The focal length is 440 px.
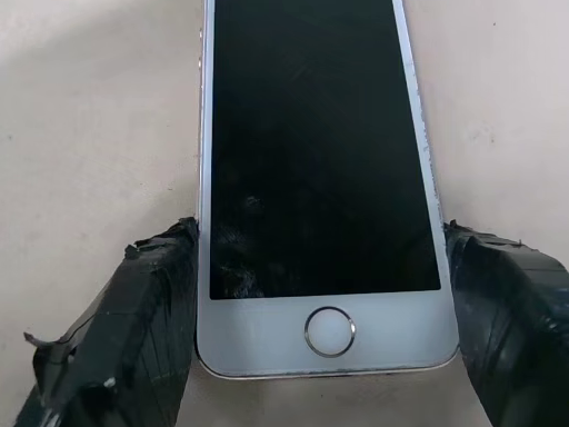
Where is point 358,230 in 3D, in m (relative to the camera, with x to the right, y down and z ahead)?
(0.017, 0.004, 0.099)

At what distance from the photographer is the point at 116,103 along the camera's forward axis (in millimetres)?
115

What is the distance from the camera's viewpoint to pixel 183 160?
0.356ft

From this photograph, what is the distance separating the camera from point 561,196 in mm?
105

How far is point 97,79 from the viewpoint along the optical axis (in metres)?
0.117

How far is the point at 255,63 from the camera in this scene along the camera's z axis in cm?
11.3

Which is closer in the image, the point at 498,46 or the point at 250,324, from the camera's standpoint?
the point at 250,324

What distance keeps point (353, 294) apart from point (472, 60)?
0.239ft

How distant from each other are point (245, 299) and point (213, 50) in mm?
65

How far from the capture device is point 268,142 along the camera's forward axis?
0.350 feet

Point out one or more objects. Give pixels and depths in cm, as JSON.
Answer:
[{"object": "white smartphone", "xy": [316, 141], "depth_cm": 10.7}]

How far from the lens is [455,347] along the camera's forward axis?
8.9cm

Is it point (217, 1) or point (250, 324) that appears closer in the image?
point (250, 324)

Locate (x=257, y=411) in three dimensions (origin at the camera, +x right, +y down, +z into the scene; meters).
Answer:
(-0.006, 0.041, 0.090)

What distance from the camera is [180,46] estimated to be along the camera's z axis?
120 mm

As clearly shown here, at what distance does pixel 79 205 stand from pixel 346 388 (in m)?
0.075

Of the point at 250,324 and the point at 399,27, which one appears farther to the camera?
the point at 399,27

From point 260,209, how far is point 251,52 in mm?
43
